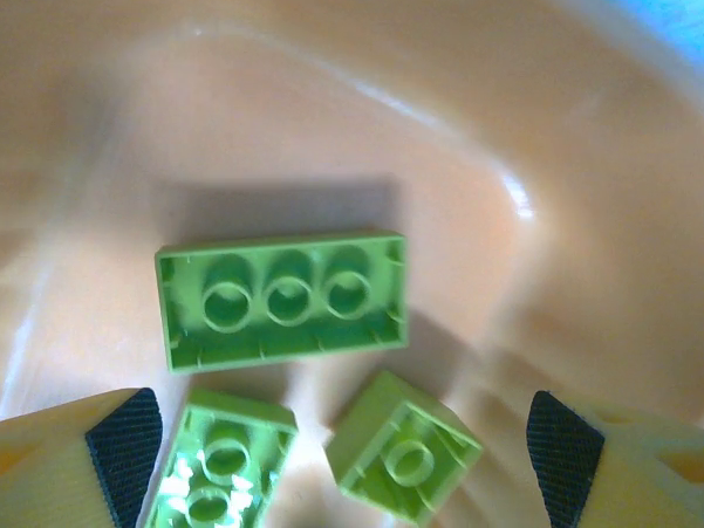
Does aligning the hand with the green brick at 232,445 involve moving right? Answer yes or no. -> no
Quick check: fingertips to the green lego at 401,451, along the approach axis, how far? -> 0.02m
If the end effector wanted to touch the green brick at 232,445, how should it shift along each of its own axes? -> 0.03m left, 0.03m down and 0.02m forward
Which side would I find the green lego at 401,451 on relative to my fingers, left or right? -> right
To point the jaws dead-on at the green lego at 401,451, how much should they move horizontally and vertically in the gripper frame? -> 0.02m right and 0.04m down
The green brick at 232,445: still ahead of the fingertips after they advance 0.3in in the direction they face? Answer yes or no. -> yes
